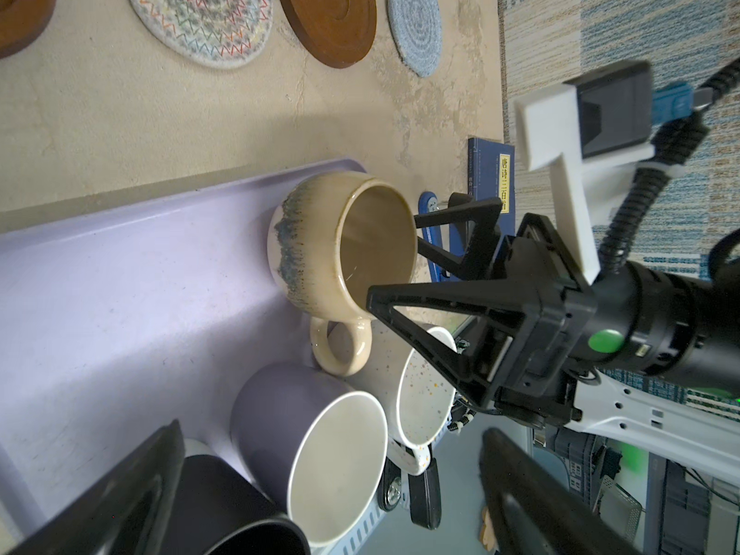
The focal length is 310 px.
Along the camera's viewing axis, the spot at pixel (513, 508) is 9 centimeters out.
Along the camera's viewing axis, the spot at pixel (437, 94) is 40 centimeters out.
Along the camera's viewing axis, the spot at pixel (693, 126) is 16 centimeters out.
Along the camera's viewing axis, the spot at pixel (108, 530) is 6 centimeters out.
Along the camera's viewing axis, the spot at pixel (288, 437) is 18 centimeters out.
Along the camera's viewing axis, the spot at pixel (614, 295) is 18 centimeters out.
